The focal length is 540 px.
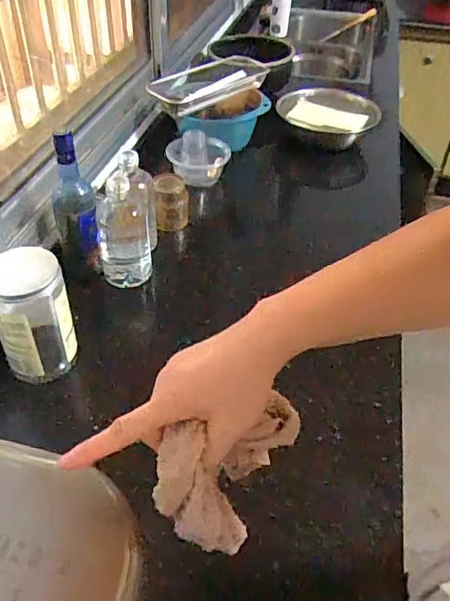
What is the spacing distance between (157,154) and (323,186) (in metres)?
0.41

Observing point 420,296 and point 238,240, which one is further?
point 238,240

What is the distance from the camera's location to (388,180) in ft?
4.47

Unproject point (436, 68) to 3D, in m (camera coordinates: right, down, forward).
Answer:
(0.851, -0.934, 2.136)

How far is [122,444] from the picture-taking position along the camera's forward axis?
15.11 inches

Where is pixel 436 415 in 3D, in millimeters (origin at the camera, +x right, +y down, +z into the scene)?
(582, 313, 1555)

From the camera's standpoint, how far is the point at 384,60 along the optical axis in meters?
2.19

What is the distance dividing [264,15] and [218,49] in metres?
0.52

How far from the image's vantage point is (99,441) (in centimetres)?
38.1

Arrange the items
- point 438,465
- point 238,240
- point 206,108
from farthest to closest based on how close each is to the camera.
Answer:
point 438,465, point 238,240, point 206,108

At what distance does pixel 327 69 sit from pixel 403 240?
172.8cm

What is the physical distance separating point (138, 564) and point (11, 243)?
557mm

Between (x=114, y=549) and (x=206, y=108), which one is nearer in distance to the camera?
(x=114, y=549)

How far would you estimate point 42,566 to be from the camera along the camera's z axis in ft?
1.19

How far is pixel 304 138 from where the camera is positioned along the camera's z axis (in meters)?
1.20

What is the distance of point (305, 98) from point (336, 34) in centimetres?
89.3

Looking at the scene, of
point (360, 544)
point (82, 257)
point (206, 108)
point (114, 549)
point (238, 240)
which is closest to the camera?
point (114, 549)

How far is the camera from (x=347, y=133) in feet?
4.03

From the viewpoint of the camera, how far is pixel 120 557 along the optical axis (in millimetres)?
386

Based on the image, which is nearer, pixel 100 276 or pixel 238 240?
pixel 100 276

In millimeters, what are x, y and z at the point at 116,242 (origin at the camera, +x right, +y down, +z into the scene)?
(-183, -99, 899)

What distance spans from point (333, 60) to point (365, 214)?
84.3cm

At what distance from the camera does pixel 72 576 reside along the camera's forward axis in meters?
0.36
